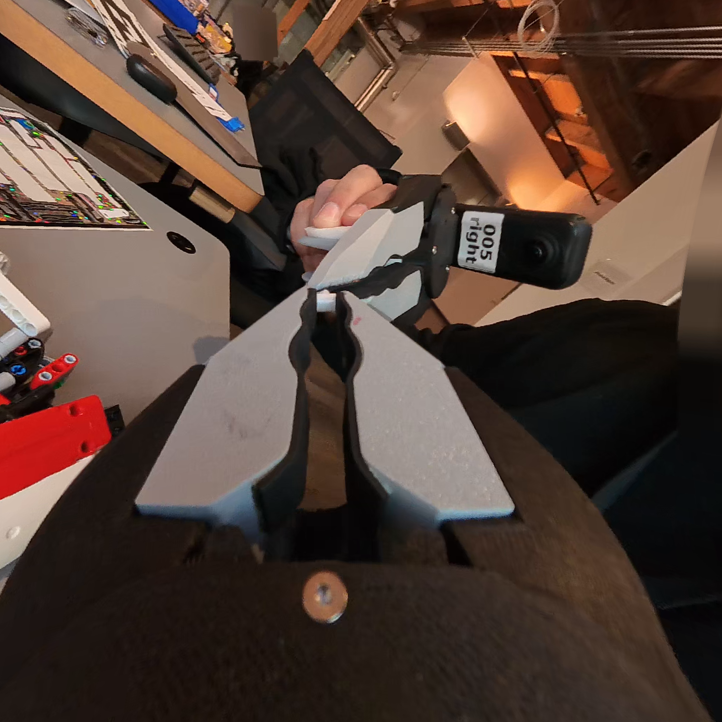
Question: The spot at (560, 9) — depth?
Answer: That's 322.3 centimeters.

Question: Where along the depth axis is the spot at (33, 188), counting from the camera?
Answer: Roughly 27.7 centimeters from the viewpoint.

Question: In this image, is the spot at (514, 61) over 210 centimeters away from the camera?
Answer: Yes

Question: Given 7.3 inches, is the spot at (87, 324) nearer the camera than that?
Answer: No

